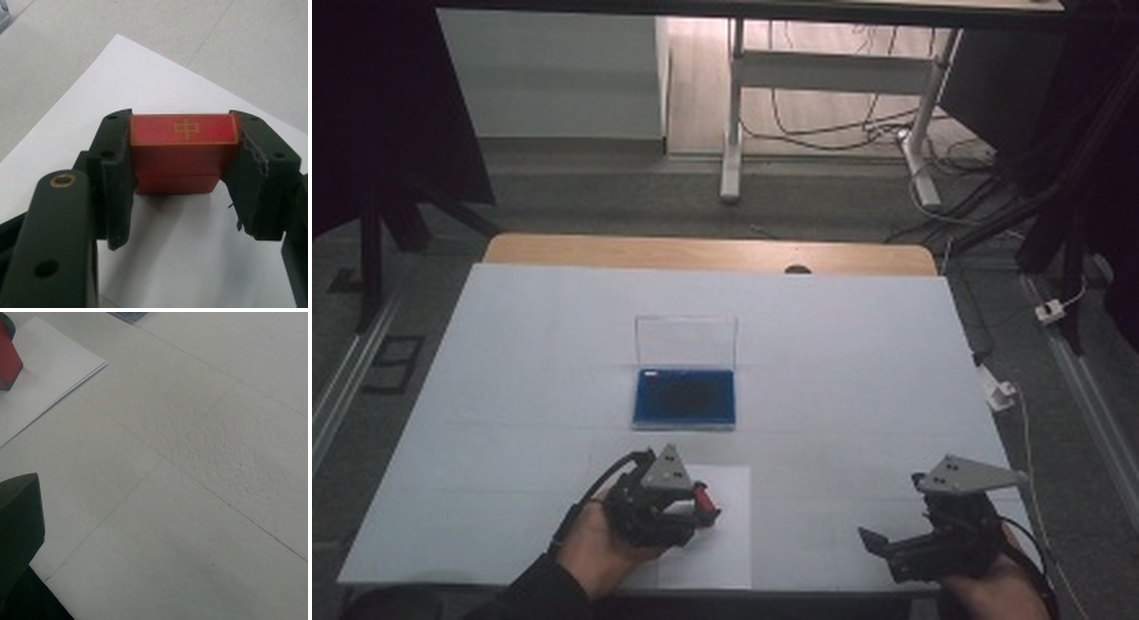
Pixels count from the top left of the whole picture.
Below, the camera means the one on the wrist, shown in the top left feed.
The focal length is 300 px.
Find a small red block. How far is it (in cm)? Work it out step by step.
Location: (180, 147)
Endpoints: (132, 154), (234, 154)
Apparent size = 234 - 132 = 102 px
Real size ≈ 3.0 cm
Depth = focal length · real size / apparent size = 300 · 3.0 / 102 = 8.8 cm
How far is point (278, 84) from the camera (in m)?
0.154
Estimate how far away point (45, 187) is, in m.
0.071
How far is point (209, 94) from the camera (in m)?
0.147
